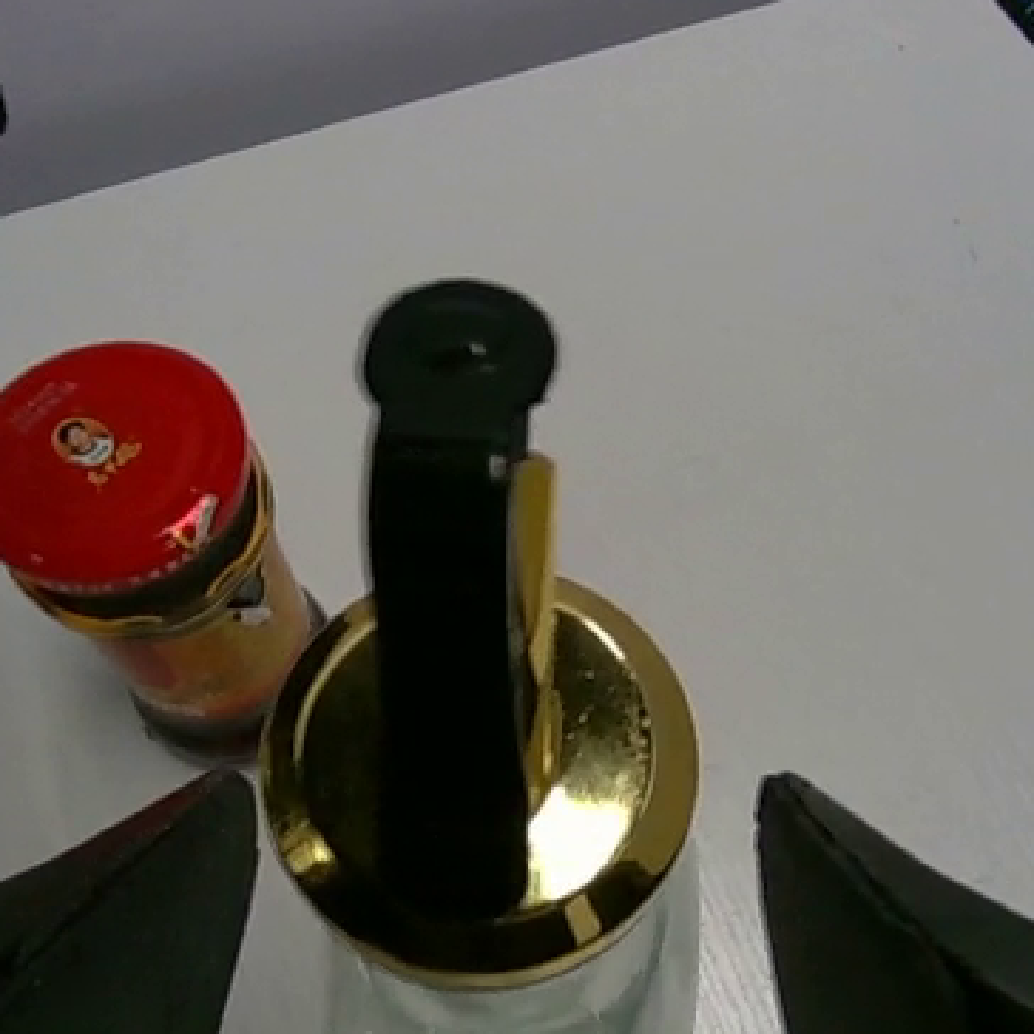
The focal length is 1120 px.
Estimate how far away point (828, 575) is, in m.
0.392
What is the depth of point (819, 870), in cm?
11.8
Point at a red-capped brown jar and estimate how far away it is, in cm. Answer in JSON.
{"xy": [112, 472], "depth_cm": 25.0}
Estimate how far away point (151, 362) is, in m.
0.263
